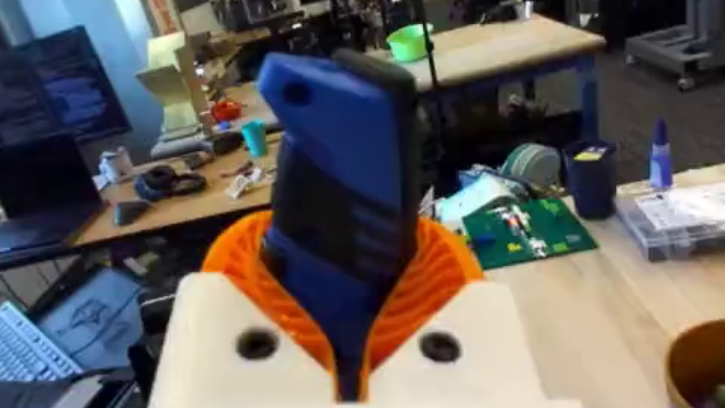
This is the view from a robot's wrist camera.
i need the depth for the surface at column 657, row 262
72cm.
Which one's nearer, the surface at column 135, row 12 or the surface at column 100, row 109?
The surface at column 100, row 109.
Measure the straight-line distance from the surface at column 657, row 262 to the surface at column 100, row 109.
168cm.
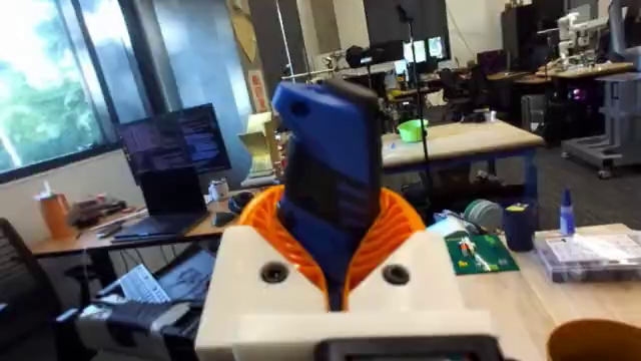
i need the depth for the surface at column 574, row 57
441cm.
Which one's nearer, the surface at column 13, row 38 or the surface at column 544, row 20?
The surface at column 13, row 38.
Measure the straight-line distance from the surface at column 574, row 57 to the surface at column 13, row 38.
548cm.
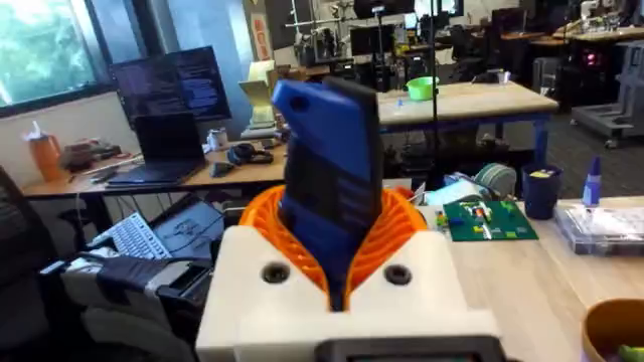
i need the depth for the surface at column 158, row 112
194cm.
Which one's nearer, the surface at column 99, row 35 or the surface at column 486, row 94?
The surface at column 486, row 94.
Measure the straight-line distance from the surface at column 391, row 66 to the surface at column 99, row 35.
298cm.
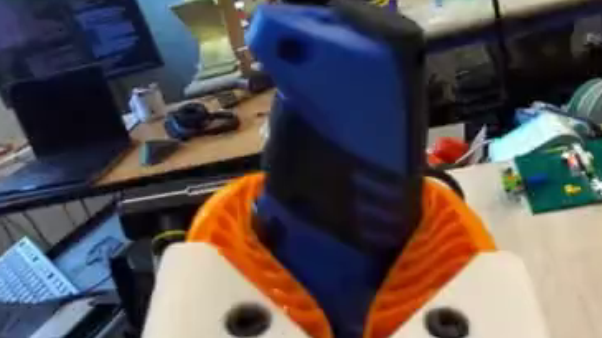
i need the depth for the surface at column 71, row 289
88cm.
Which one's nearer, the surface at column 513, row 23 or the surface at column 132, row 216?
The surface at column 132, row 216.
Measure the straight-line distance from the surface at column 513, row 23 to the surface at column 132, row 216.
202cm.
